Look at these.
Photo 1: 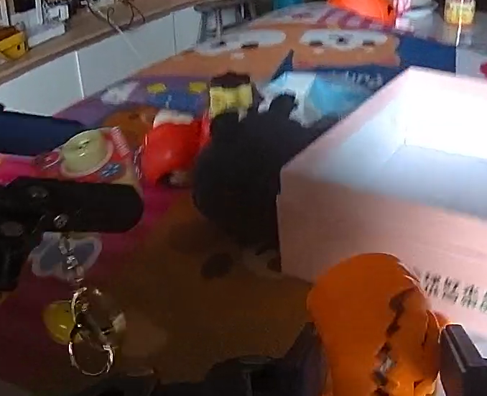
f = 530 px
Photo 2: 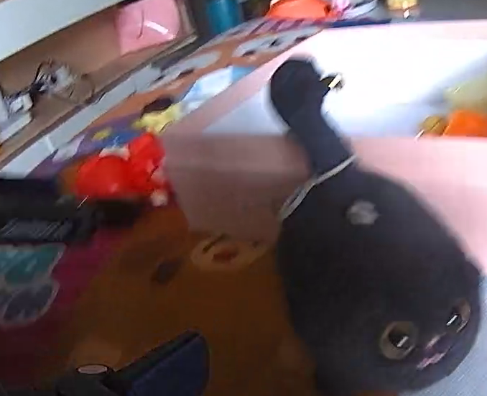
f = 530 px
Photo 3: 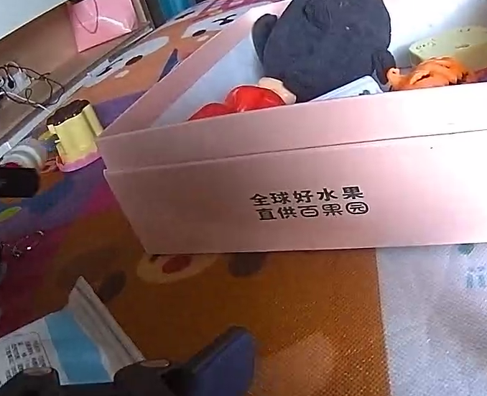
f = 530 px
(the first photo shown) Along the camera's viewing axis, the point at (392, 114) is 37.7 cm out.
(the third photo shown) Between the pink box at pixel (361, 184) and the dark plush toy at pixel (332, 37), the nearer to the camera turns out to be the pink box.
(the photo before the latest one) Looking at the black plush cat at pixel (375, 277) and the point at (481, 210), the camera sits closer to the black plush cat at pixel (375, 277).
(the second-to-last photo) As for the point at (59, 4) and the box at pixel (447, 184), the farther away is the point at (59, 4).
